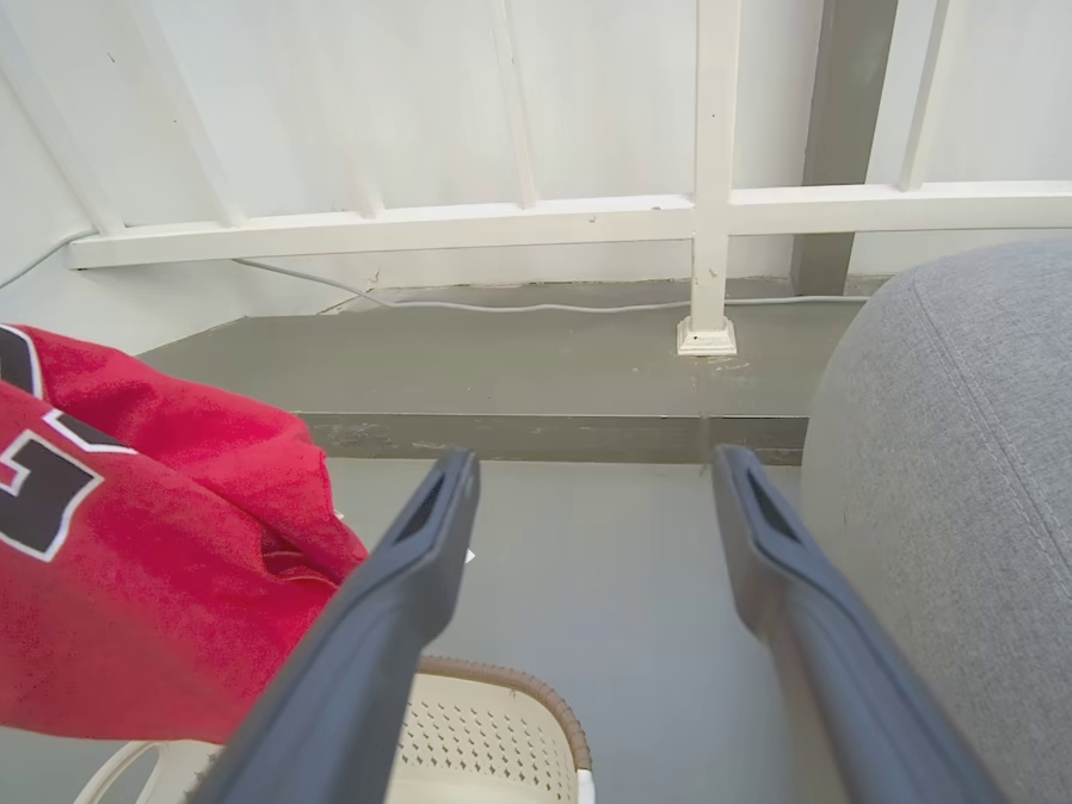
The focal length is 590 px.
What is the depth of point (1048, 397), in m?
0.242
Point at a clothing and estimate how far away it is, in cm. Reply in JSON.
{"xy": [99, 555], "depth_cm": 19.5}
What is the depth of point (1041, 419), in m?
0.237
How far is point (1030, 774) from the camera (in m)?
0.177
